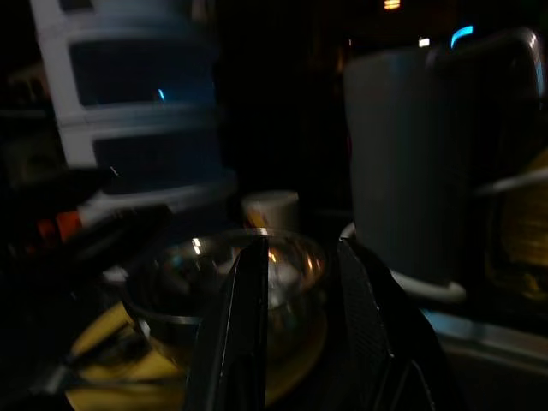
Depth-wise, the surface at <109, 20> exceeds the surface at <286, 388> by 16.1 cm.
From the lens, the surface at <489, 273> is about 36.8 cm away.
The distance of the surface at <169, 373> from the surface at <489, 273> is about 33.2 cm.
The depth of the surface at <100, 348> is 28.3 cm.
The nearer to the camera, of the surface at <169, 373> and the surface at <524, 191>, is the surface at <169, 373>.
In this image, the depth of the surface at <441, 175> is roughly 31.4 cm.
